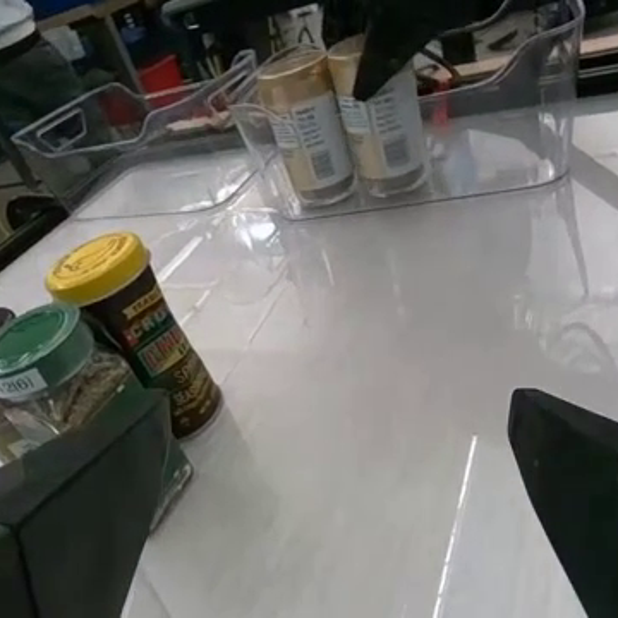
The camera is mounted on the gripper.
Would a block dropped immediately to the image-left of the tan-lidded cylindrical spice jar at (292, 79) crowd the space between the tan-lidded cylindrical spice jar at (292, 79) and the yellow-lidded spice jar at (102, 277)?
=> Yes
Does nudging the tan-lidded cylindrical spice jar at (292, 79) on its right side, as the camera sees it, move it closer or farther, relative to the green lid at (33, 354)?
=> Closer
Coming at the green lid at (33, 354) from the side opposite the gripper: is that from the left or right in the image?
=> Left
If the camera fired its flash, would the green-lidded jar at (64, 378) catch more of that light than the tan-lidded cylindrical spice jar at (292, 79)?
=> Yes
